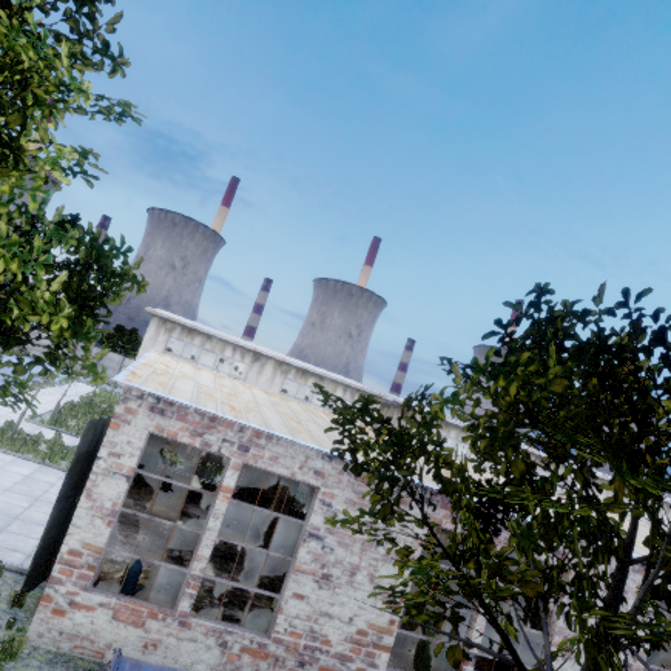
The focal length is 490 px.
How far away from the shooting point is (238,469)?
984 centimetres

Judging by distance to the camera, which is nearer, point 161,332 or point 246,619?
point 246,619

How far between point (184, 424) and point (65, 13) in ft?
22.7

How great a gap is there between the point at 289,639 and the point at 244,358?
23.1 metres

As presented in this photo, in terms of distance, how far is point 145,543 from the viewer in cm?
1483

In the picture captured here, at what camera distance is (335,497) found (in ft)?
34.1

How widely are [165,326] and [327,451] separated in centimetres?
2324

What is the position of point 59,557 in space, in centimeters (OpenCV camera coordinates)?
(-520, 416, 878)

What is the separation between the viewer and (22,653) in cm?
803

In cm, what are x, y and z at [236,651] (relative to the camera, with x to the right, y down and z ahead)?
(-200, 626, 965)

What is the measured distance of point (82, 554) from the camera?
8.90 metres

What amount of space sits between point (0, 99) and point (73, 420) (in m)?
29.9

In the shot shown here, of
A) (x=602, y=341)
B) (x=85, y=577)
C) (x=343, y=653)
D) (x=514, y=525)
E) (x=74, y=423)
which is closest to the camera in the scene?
(x=602, y=341)

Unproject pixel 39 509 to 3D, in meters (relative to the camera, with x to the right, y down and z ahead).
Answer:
(-9.22, 5.41, 14.46)

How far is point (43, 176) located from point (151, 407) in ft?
17.5

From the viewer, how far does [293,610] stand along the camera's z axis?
1002 centimetres

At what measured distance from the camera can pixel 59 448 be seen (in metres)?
20.8

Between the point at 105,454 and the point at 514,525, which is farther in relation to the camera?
the point at 105,454

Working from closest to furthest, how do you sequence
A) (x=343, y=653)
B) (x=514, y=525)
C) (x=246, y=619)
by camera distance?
(x=514, y=525) < (x=343, y=653) < (x=246, y=619)

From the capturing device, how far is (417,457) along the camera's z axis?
6.68 metres

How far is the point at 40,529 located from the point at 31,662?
588 cm

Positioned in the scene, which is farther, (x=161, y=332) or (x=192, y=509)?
(x=161, y=332)

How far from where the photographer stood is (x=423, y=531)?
1094 centimetres
